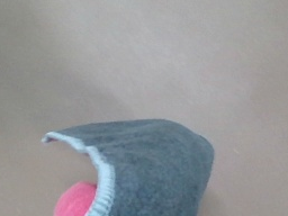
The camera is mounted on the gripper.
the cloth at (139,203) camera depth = 7.6 inches
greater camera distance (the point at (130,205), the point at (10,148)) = the point at (10,148)
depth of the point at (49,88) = 19.9 inches
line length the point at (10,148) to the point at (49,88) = 3.2 inches
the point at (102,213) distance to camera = 7.3 inches
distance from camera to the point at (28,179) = 19.3 inches
